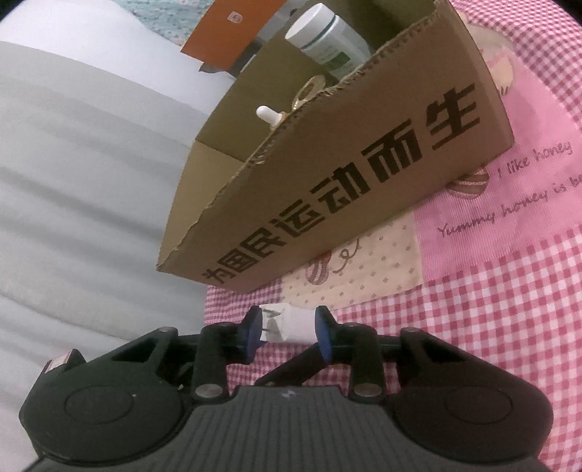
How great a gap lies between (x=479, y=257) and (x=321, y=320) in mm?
93

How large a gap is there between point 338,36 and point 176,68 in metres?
1.400

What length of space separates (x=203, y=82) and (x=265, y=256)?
1.429m

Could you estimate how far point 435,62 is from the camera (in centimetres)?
7.8

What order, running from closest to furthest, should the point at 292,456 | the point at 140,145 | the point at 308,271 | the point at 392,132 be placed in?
the point at 292,456 < the point at 392,132 < the point at 308,271 < the point at 140,145

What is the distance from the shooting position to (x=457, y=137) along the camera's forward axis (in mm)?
113

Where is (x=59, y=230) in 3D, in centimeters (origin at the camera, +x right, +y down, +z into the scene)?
(-94.3, -7.0, 81.5)

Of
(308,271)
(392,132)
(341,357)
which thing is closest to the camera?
(341,357)

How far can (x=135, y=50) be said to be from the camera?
974 mm

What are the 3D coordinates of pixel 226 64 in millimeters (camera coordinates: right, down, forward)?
(-230, -672, 810)

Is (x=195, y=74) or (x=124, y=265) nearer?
(x=124, y=265)

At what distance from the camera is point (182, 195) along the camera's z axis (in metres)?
0.297

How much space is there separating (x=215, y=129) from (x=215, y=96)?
1163 mm

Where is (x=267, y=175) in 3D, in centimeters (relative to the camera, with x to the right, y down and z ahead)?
(-1.1, -3.7, 13.8)

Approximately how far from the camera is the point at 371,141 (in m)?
0.119

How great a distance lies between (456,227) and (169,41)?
1.792 m

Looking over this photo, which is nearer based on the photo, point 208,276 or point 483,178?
point 483,178

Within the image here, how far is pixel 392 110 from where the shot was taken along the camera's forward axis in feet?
0.335

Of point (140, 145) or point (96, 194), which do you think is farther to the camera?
point (140, 145)

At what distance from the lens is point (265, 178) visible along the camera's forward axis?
139mm

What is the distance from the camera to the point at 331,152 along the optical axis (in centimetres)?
12.5

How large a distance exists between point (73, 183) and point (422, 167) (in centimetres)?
128.0

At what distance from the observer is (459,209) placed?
13.8 centimetres
